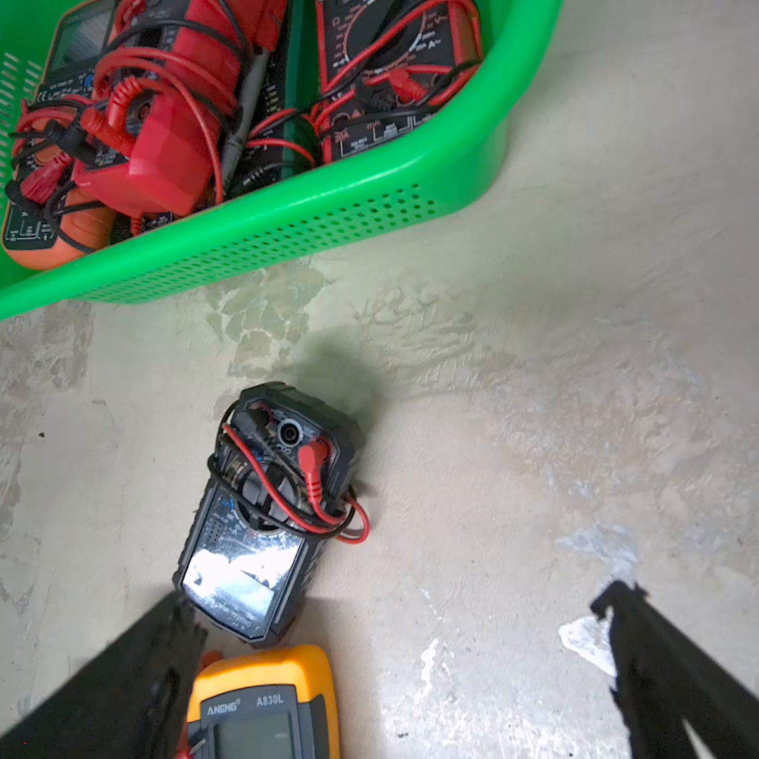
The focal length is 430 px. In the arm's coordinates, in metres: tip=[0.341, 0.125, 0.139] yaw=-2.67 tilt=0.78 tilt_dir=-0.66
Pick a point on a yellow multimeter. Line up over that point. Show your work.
Yellow multimeter: pixel (267, 704)
Spot straight below the gripper: (502, 546)
Gap right in the picture ≈ -0.111 m
Gap up in the picture ≈ -0.070 m
Picture right, in the arm's axes = (cos(yaw), sin(yaw)) = (cos(-2.67), sin(-2.67)) = (-0.891, -0.454)
Picture up, in the arm's axes = (-sin(yaw), cos(yaw)) = (0.454, -0.891)
Move = gap right × picture right + gap up × picture up = -0.111 × (-0.891, -0.454) + (-0.070) × (0.454, -0.891) = (0.067, 0.113) m
New position = tip + move = (0.341, 0.125) + (0.067, 0.113) = (0.408, 0.238) m
Length of the move = √(0.067² + 0.113²) = 0.131 m
Already lined up (within 0.02 m)? 0.131 ≥ 0.02, so no
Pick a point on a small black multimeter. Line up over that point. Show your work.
Small black multimeter: pixel (270, 512)
Spot straight below the gripper: (502, 546)
Gap right in the picture ≈ -0.109 m
Gap up in the picture ≈ 0.014 m
Picture right, in the arm's axes = (cos(yaw), sin(yaw)) = (cos(-2.67), sin(-2.67)) = (-0.891, -0.454)
Picture up, in the arm's axes = (-sin(yaw), cos(yaw)) = (0.454, -0.891)
Move = gap right × picture right + gap up × picture up = -0.109 × (-0.891, -0.454) + 0.014 × (0.454, -0.891) = (0.103, 0.037) m
New position = tip + move = (0.341, 0.125) + (0.103, 0.037) = (0.444, 0.162) m
Length of the move = √(0.103² + 0.037²) = 0.109 m
Already lined up (within 0.02 m)? 0.109 ≥ 0.02, so no
